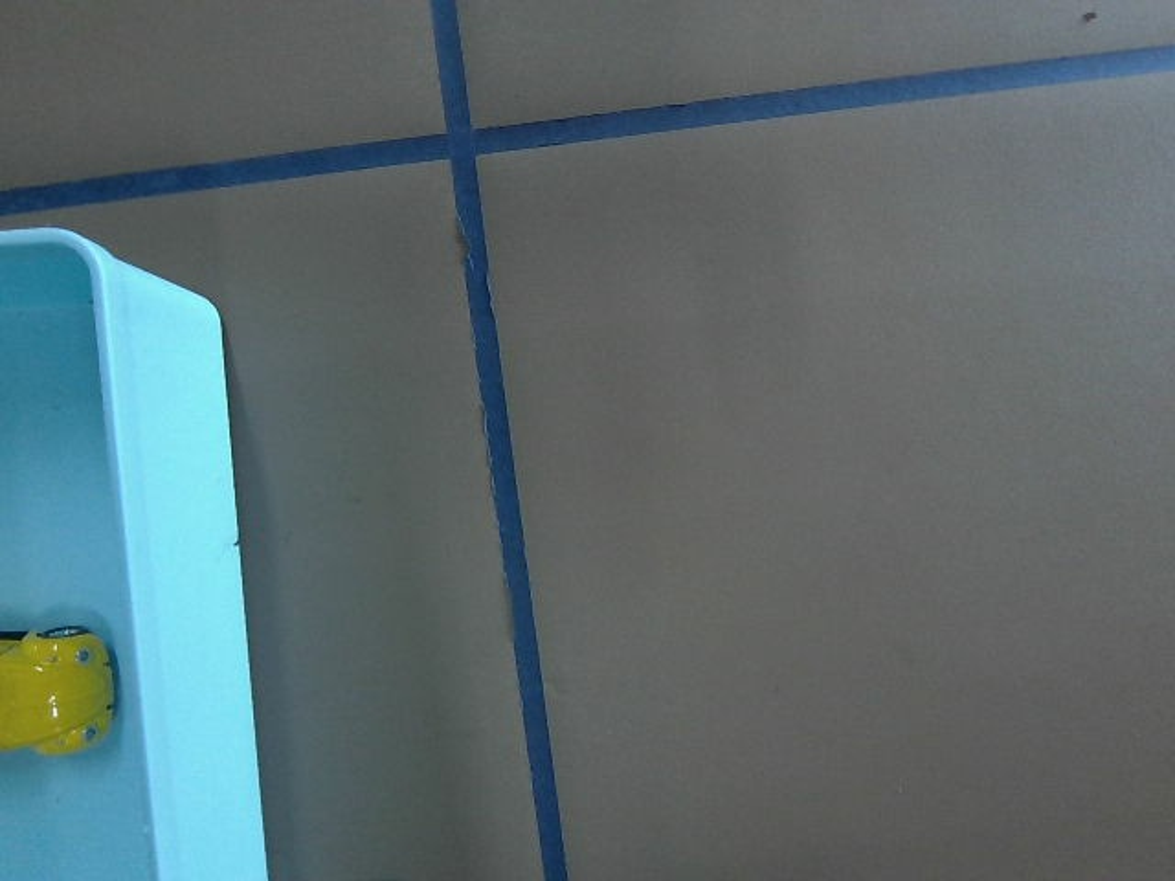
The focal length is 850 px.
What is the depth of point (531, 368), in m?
0.35
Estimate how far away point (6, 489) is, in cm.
35.2
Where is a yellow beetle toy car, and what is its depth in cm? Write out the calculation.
Position in the image: (55, 670)
Edge pixels: (57, 628), (57, 753)
Apparent span = 753 − 628 = 125 px
True span ≈ 4.9 cm
Distance from the camera = focal length × true span ÷ apparent span = 850 × 4.9 ÷ 125 = 33.3 cm
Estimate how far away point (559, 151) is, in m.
0.35
